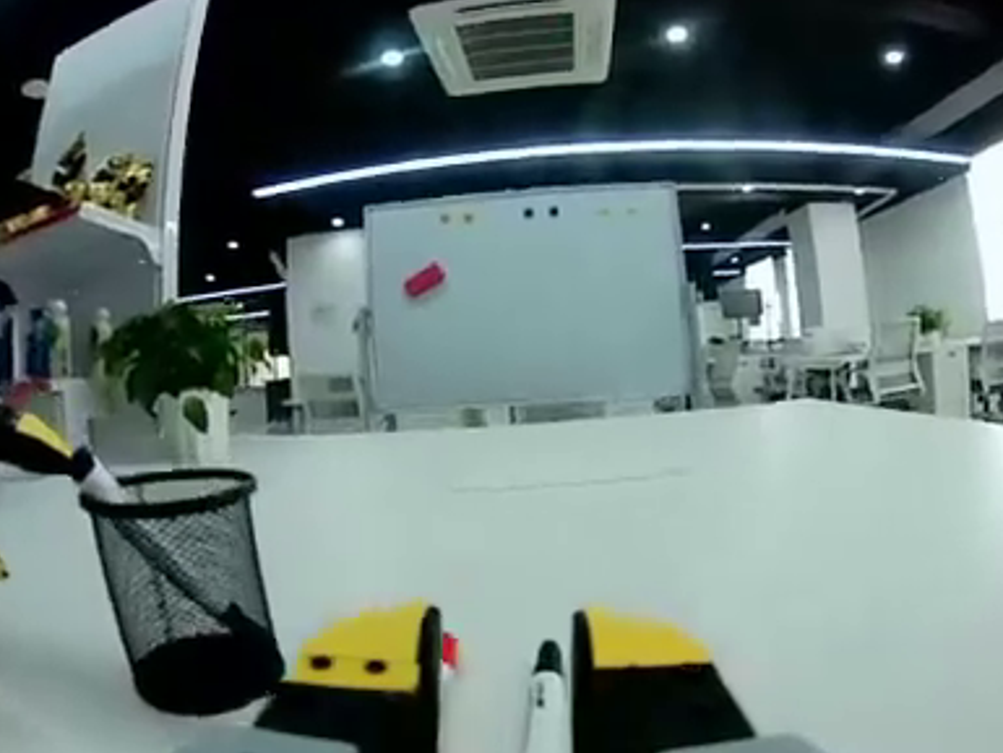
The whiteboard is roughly 59 cm across.
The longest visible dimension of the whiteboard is 89 cm.
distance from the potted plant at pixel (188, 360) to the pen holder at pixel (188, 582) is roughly 84 cm
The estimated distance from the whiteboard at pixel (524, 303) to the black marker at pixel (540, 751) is 136 cm.
